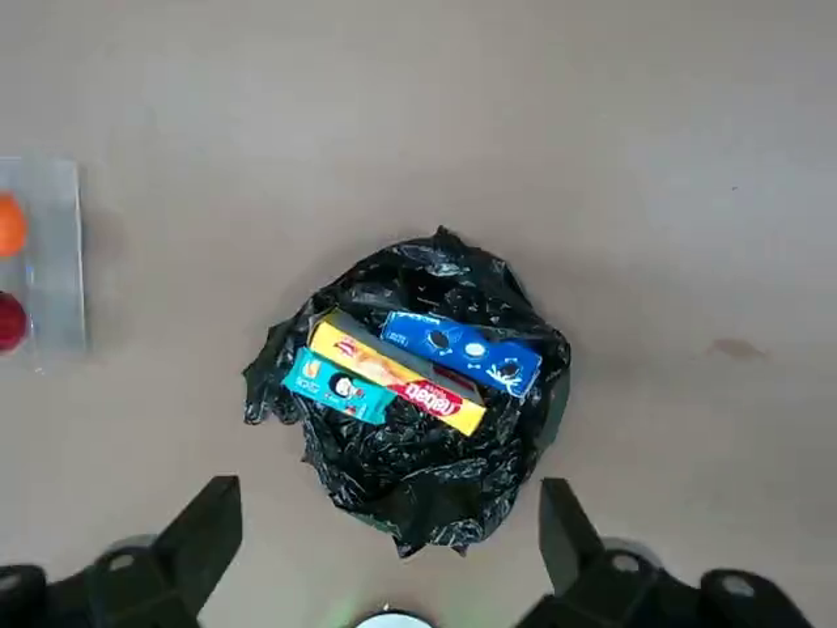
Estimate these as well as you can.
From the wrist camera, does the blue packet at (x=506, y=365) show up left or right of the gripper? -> Right
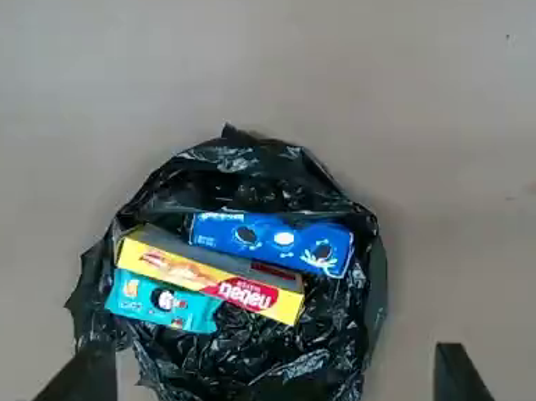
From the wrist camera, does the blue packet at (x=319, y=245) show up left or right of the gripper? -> Right
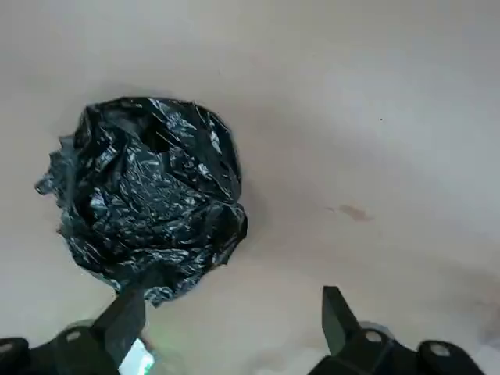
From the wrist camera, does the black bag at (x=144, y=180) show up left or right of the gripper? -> Left
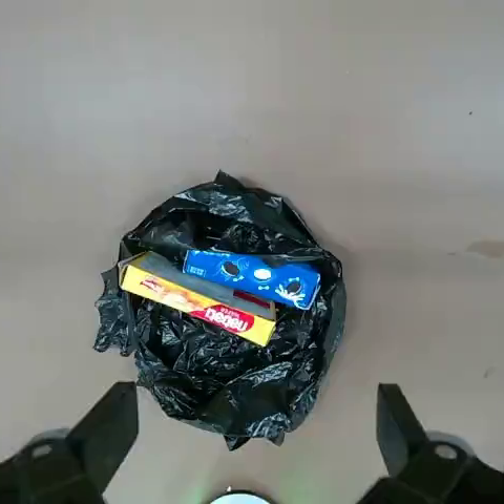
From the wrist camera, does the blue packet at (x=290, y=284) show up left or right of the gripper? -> Right
